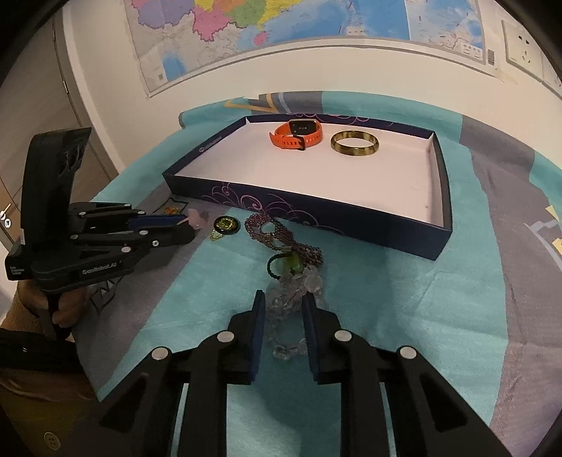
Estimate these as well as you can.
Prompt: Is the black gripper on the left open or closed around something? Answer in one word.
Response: Closed

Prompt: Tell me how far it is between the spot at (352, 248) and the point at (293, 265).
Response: About 44 mm apart.

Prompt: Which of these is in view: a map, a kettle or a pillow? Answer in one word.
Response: Map

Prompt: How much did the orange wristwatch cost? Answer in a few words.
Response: Can't tell from the photo.

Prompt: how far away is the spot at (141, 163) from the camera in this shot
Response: That's 388 mm.

